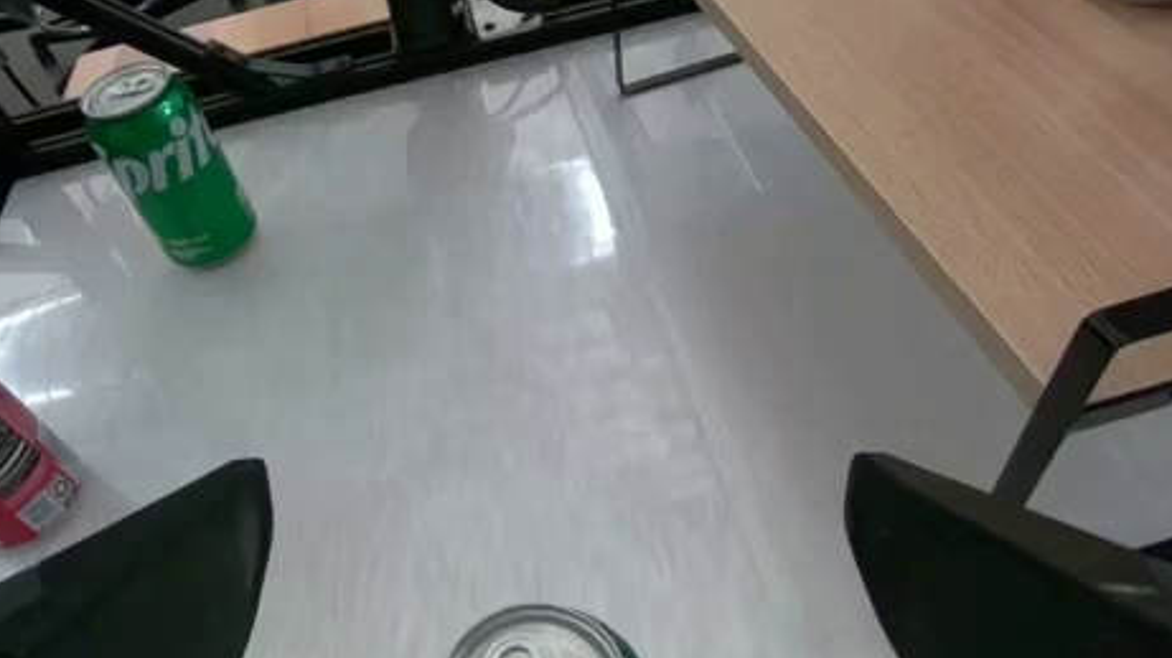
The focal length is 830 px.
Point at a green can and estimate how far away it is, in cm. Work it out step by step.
Pixel: (151, 135)
Edges: (116, 72), (219, 260)
Size in pixels = sqrt((219 - 116)^2 + (260 - 72)^2) = 214 px
Actual size: about 12.8 cm
Distance = focal length * actual size / size in pixels = 830 * 12.8 / 214 = 49.6 cm
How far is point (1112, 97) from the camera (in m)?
0.289
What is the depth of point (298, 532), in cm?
41.7
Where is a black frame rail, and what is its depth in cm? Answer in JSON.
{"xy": [1163, 313], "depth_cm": 19.4}
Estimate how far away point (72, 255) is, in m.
0.605
